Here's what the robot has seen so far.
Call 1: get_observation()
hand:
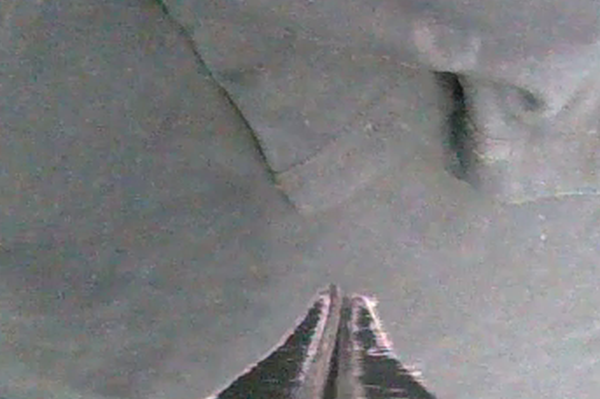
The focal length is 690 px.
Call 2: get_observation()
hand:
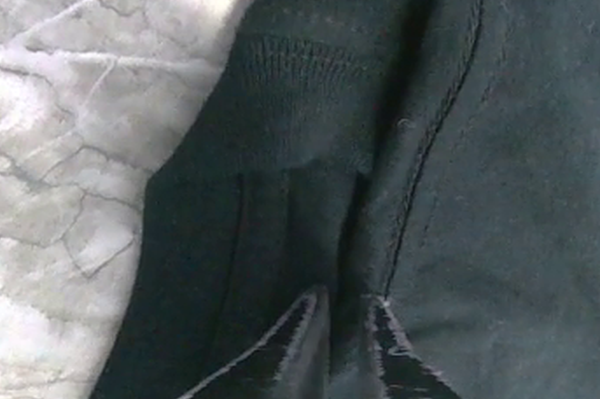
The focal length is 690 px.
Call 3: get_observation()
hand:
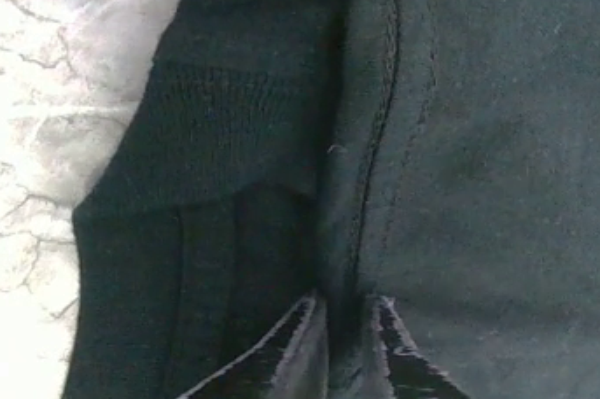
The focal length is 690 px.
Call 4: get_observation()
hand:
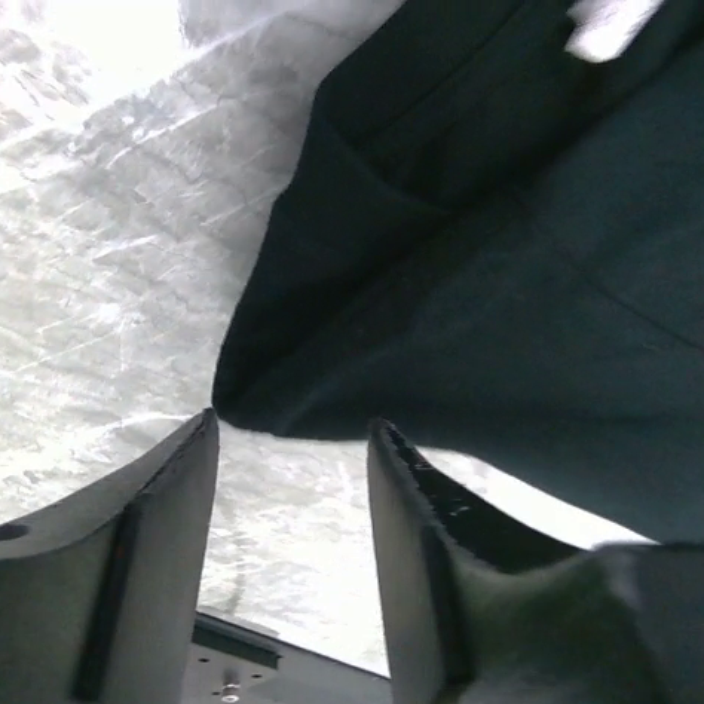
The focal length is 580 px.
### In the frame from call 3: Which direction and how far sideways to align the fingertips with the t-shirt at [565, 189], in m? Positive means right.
0.049

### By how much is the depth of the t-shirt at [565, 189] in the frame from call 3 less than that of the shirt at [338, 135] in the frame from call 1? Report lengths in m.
0.033

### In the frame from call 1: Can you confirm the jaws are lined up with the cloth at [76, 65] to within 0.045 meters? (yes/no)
no

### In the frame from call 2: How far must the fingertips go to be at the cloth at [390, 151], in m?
0.038

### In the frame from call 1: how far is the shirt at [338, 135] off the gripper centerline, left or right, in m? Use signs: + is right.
-0.003

